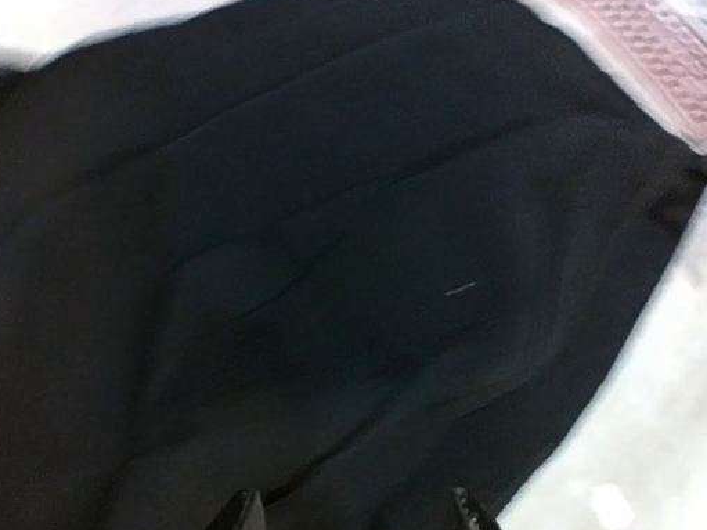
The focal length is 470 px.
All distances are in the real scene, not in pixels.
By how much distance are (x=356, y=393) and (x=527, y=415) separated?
93 millimetres

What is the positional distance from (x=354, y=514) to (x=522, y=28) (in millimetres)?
391

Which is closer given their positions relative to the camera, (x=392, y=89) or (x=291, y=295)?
(x=291, y=295)

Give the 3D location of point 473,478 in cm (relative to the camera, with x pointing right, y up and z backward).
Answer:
(5.9, -10.3, -20.8)

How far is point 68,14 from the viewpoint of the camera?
0.896ft

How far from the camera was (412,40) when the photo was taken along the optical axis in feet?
1.050

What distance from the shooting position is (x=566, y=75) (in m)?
0.349

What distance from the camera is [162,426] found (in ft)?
0.617

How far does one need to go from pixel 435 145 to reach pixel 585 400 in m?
0.177

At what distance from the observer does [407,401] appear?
0.217 metres

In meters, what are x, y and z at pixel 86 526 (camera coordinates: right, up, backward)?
(-0.117, -0.114, -0.161)

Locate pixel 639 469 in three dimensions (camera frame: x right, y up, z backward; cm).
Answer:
(17.6, -12.5, -23.4)

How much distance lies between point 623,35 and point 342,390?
16.87 inches

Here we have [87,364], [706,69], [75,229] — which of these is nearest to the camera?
[87,364]

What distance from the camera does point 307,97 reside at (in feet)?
0.905

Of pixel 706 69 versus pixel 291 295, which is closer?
pixel 291 295

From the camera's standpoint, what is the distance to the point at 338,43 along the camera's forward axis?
0.302m

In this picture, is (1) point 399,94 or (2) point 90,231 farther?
(1) point 399,94

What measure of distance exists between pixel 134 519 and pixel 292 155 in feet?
0.662

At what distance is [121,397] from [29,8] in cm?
30.9

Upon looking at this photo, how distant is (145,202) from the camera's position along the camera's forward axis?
227 millimetres

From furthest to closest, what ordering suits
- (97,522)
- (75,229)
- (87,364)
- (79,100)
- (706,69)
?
(706,69) > (79,100) > (75,229) > (87,364) > (97,522)

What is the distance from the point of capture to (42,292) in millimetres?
196
